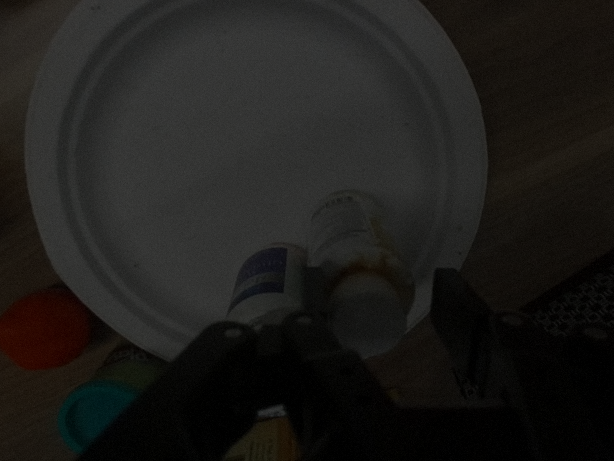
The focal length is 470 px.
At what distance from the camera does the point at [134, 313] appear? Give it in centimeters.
Approximately 24.8 cm
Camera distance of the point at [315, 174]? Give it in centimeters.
Approximately 23.7 cm
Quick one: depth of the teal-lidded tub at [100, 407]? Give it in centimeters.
Approximately 23.2 cm
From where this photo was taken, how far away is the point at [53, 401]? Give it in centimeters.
Approximately 29.5 cm
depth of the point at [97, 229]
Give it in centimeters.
Approximately 23.8 cm
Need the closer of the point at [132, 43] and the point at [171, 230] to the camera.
The point at [132, 43]
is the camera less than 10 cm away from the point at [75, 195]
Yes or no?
No
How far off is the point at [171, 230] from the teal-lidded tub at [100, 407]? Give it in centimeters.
Approximately 9.5 cm
